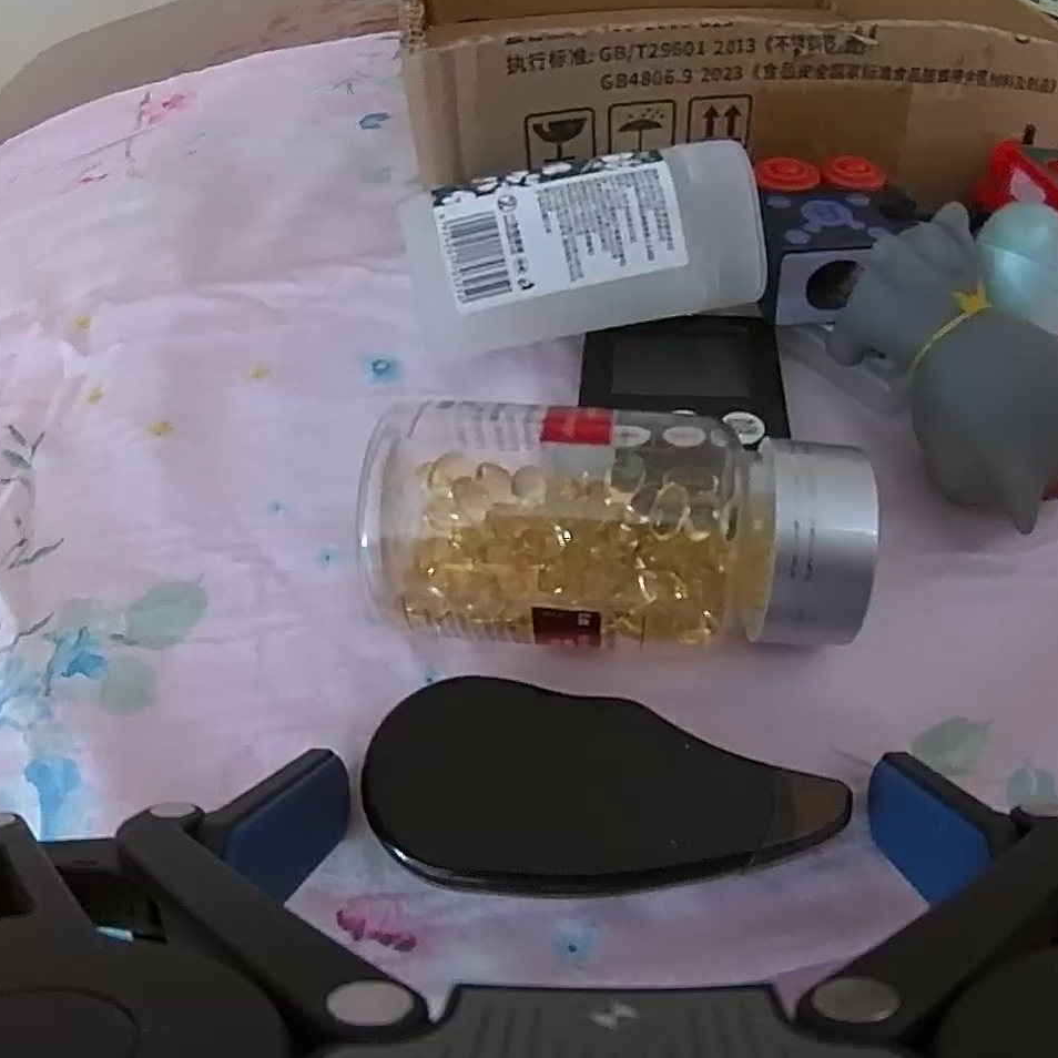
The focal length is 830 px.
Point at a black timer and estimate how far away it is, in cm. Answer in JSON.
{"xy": [718, 367], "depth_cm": 20.6}
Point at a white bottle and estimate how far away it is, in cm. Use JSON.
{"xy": [569, 246], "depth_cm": 17.5}
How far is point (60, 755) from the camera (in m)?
0.14
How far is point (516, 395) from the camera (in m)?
0.21
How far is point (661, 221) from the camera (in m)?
0.17
